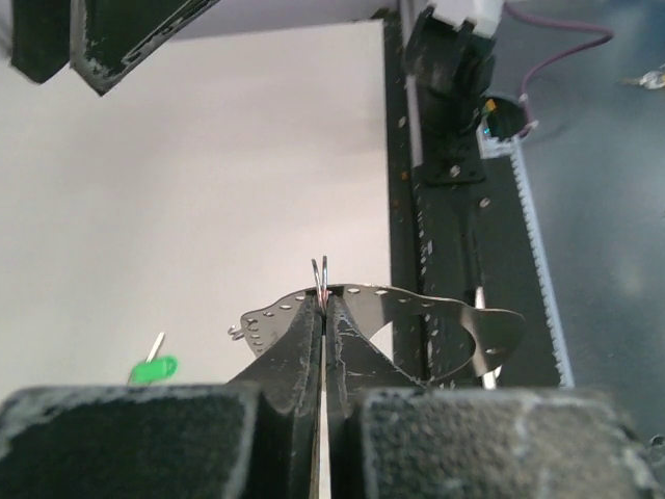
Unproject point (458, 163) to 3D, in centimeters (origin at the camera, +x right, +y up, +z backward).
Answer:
(15.2, 10.3, -53.9)

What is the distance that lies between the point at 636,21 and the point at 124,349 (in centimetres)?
80.5

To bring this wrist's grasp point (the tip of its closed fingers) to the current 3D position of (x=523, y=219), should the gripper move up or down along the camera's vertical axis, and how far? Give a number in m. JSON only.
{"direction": "up", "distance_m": 0.051}

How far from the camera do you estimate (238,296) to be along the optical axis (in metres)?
0.499

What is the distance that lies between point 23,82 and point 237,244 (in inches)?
21.62

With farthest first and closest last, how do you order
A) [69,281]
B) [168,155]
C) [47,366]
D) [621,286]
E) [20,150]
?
[20,150] → [168,155] → [69,281] → [47,366] → [621,286]

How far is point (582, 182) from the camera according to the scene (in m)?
0.512

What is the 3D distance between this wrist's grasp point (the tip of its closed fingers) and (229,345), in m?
0.349

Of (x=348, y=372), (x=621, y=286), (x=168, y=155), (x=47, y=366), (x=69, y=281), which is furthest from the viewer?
(x=168, y=155)

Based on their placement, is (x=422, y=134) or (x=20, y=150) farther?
(x=20, y=150)

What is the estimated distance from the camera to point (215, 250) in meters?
0.535

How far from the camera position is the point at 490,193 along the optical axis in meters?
0.520

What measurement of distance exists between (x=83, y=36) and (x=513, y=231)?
1.476ft

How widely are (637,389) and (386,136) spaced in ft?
1.291

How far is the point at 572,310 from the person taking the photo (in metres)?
0.440

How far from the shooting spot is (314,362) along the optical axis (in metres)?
0.092

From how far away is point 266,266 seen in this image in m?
0.515

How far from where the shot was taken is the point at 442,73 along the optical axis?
18.19 inches

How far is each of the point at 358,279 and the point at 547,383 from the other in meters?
0.208

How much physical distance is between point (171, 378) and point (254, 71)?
0.476 metres

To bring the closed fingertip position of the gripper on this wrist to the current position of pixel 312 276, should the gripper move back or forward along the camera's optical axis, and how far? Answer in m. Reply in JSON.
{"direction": "forward", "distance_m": 0.352}

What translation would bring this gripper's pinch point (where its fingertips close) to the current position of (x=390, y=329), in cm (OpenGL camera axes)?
(6.2, -6.4, -31.3)

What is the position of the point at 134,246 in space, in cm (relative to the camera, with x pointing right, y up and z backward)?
(-24.6, 0.3, -55.2)

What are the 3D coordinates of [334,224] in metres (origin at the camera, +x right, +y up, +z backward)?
(0.002, 0.030, -0.534)

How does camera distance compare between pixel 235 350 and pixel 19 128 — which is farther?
pixel 19 128

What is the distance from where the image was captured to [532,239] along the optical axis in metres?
0.484

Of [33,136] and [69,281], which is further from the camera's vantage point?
[33,136]
